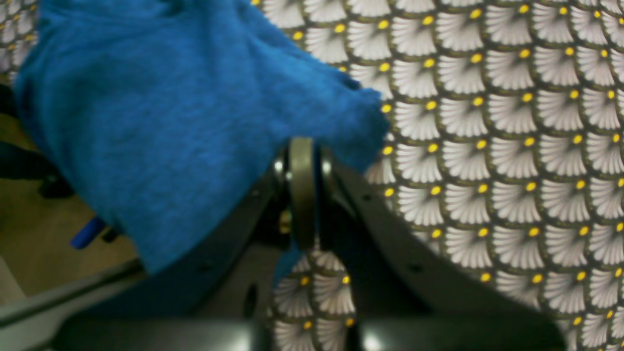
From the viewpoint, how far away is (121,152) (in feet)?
0.500

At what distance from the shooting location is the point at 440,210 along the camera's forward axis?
0.165 meters

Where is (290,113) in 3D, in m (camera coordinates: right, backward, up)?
(-0.012, -0.149, 0.035)

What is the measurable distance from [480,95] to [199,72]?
17.3 centimetres

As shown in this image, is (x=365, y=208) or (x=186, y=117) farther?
(x=186, y=117)

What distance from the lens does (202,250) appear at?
6.5cm

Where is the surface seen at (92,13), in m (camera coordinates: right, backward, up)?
(-0.136, -0.163, 0.101)

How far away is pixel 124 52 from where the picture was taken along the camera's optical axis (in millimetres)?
158

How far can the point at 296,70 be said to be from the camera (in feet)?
0.521

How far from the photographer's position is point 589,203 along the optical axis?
0.513 ft

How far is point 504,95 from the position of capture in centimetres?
16.3

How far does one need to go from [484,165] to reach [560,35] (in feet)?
0.296

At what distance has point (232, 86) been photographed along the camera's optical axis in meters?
0.158

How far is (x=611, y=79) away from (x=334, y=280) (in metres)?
0.207

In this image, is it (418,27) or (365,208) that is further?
(418,27)

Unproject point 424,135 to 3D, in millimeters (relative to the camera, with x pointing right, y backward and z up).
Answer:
(70, -168, 25)

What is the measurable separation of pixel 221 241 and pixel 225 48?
13.4 cm

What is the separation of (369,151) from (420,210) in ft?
0.182

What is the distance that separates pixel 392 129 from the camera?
0.556 feet

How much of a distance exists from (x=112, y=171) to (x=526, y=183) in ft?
0.800

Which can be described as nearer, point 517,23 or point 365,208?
point 365,208
